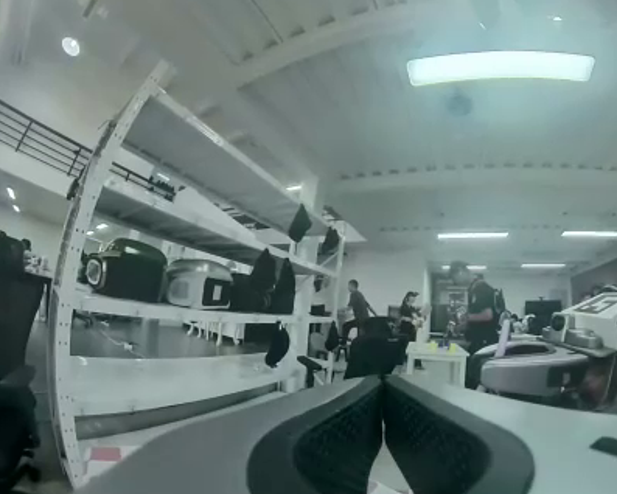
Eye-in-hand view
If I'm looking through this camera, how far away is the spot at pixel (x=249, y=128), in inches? 89 inches
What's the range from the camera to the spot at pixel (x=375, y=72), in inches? 65 inches
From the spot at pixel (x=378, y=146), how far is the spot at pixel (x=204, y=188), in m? 1.87 metres
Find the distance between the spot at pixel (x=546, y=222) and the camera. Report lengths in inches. 113 inches
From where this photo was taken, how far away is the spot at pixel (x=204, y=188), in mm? 1815 millimetres
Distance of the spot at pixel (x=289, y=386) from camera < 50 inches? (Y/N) N
